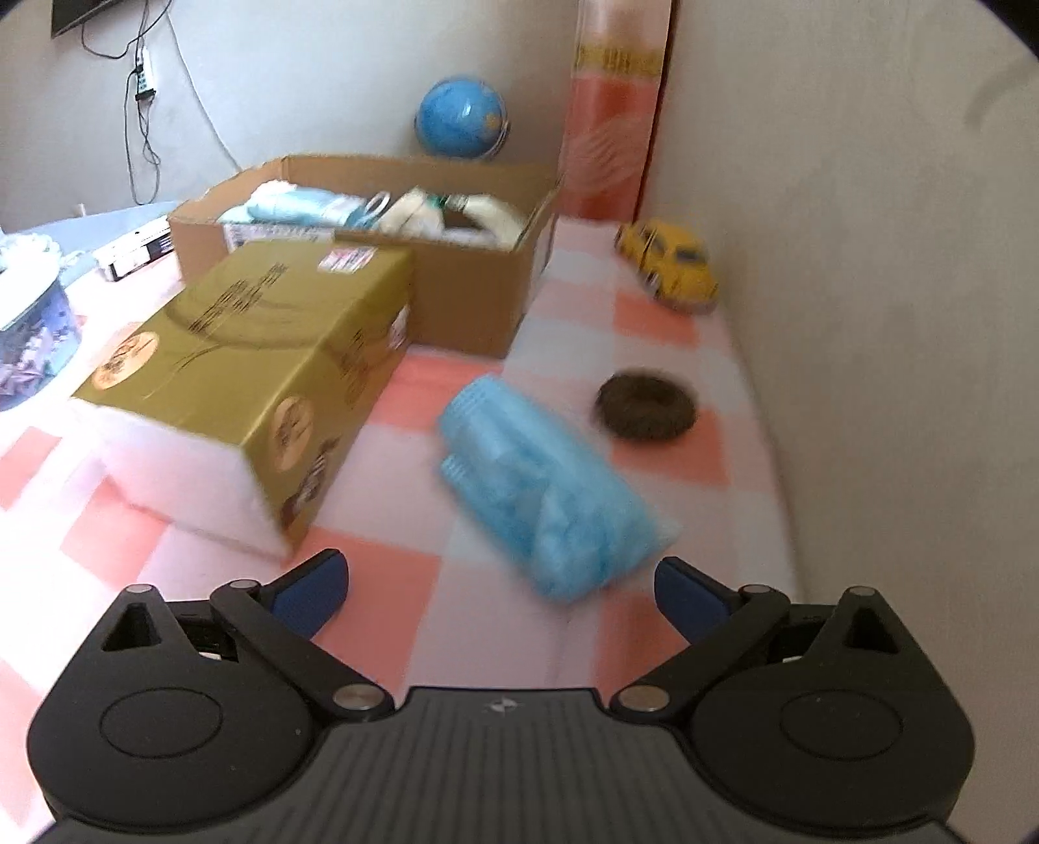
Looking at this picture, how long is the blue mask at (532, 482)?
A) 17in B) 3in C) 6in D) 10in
B)
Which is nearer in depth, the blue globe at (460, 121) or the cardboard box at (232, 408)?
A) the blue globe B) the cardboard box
B)
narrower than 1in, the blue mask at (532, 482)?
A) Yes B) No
B)
